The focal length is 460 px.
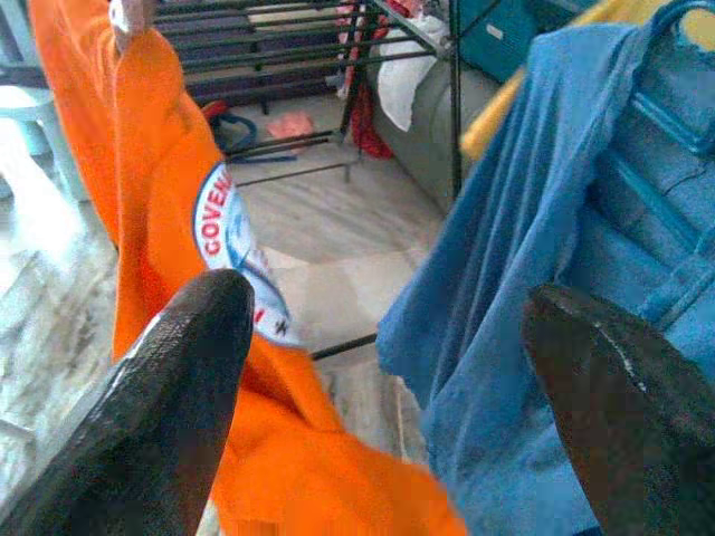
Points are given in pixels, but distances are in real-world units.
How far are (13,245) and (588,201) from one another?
1.298 metres

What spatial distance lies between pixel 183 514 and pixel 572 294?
0.078 meters

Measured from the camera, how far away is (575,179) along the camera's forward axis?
31.5 centimetres

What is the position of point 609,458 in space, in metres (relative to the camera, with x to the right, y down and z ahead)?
(0.039, 0.031, 0.071)

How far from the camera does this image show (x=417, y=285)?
0.587 m

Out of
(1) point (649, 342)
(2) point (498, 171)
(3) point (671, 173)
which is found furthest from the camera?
(2) point (498, 171)

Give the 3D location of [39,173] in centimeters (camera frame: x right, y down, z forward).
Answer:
(-93.7, -26.3, 131.5)

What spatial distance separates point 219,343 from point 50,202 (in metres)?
1.428

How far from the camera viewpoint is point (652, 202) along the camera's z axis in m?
0.277

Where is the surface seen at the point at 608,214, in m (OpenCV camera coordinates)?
(0.168, -0.034, 0.313)

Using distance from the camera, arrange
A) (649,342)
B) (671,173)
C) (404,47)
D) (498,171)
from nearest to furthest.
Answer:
(649,342)
(671,173)
(498,171)
(404,47)

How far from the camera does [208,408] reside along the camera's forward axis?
0.243 feet

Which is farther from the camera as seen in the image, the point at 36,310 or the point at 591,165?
the point at 36,310

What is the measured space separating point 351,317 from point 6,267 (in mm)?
829

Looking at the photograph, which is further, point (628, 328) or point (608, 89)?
point (608, 89)

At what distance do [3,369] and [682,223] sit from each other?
1121mm

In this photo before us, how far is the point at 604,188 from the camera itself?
1.022 feet

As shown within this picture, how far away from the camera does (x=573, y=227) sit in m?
0.331

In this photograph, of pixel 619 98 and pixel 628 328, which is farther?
pixel 619 98

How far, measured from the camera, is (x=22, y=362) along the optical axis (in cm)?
90.9

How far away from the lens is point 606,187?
31.0 cm

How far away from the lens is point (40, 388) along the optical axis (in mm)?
874

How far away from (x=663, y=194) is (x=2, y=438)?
1.040 m
